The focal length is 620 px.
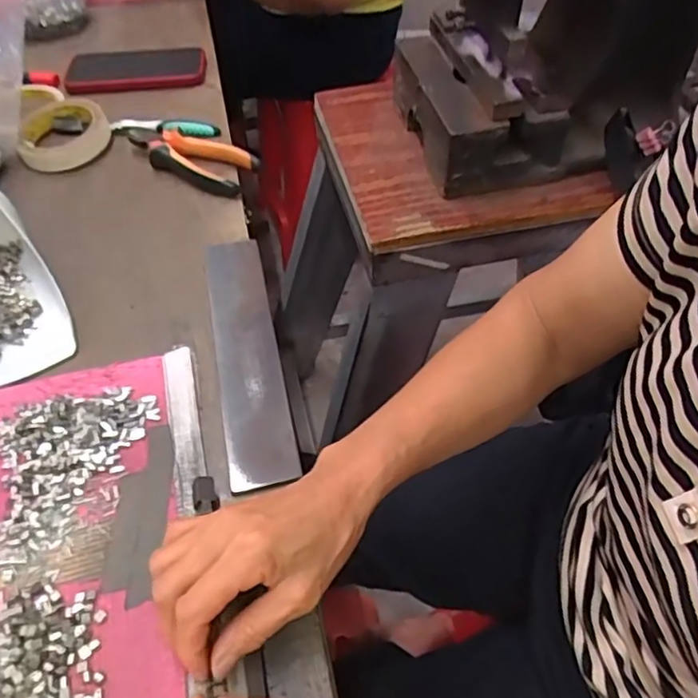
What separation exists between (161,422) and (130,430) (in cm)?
2.2

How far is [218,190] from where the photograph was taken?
62.0cm

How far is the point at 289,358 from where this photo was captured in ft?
4.196

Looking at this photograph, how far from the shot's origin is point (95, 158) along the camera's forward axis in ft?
2.183

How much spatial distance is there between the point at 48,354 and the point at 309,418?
32.69 inches

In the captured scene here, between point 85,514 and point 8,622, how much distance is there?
7.3cm

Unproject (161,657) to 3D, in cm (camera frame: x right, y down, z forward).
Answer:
(-10.7, 17.6, 35.1)

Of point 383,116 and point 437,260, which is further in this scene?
point 383,116

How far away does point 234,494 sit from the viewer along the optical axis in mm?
420

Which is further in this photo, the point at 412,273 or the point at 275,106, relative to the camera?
the point at 275,106

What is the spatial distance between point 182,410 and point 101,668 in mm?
171

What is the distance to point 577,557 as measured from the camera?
46.3cm

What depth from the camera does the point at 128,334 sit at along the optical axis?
0.509 m

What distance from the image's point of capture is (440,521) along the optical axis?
0.572m

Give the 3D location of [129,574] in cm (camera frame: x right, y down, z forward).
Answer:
(-13.5, 13.9, 37.9)

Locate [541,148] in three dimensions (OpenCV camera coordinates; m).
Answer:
(0.202, -0.210, 0.644)

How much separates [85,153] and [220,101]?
179mm

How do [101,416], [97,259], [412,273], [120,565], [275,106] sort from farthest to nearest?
1. [275,106]
2. [412,273]
3. [97,259]
4. [101,416]
5. [120,565]

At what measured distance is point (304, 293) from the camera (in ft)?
3.394

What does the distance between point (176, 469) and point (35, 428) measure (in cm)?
10.8

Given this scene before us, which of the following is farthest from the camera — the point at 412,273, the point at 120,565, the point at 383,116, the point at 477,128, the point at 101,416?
the point at 383,116

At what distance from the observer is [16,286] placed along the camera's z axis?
53.1 cm

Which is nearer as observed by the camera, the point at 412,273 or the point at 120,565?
the point at 120,565
